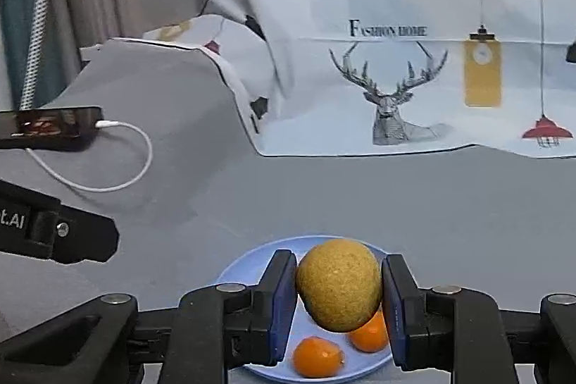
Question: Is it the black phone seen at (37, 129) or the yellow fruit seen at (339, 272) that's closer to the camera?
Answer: yellow fruit

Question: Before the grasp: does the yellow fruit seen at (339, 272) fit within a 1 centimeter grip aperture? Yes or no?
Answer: no

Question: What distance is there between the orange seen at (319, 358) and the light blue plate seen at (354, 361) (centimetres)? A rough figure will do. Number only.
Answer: 4

